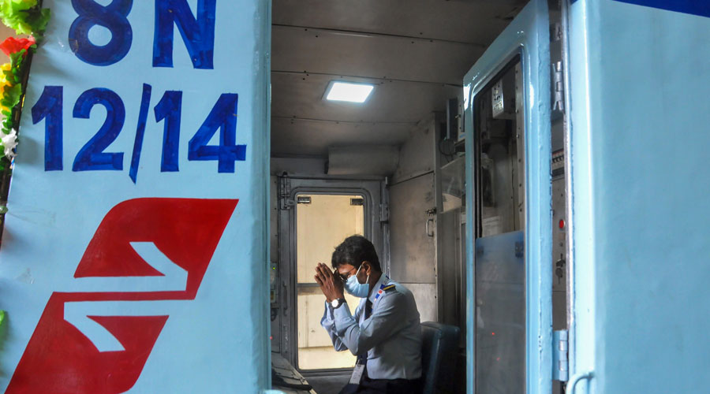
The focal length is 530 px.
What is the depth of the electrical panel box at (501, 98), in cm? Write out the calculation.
Edge pixels: (507, 72), (508, 119)
Real size ≈ 19.2 cm
Size in the image = √((508 - 507)² + (119 - 72)²) = 47 px
Distance = focal length × real size / size in the image = 530 × 19.2 / 47 = 216.5 cm
